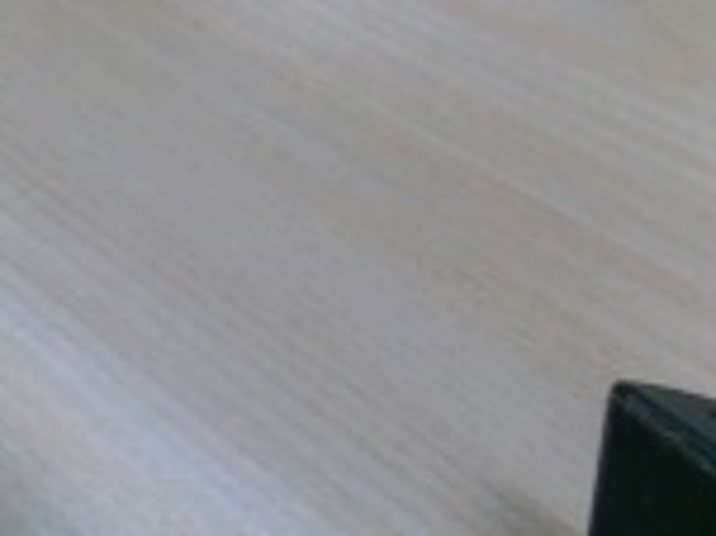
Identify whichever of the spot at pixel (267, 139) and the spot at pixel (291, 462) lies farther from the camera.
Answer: The spot at pixel (267, 139).
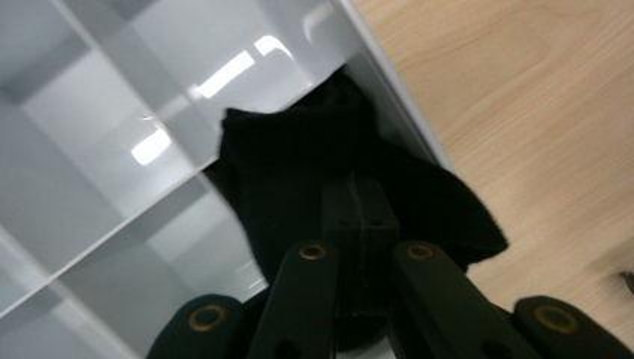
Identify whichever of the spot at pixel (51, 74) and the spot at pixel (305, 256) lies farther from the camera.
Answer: The spot at pixel (51, 74).
